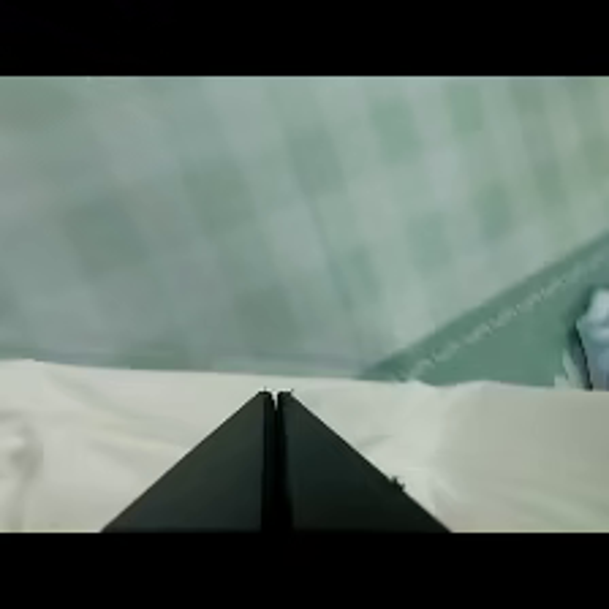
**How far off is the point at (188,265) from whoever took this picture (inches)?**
Looks like 15.0 inches.

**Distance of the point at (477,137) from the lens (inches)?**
That's 20.3 inches.

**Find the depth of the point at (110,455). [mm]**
Looks like 362 millimetres.

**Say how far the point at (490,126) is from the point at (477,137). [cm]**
I get 1.9 centimetres.

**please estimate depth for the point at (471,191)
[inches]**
The camera is 20.2 inches from the point at (471,191).

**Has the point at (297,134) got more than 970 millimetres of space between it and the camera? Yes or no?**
No

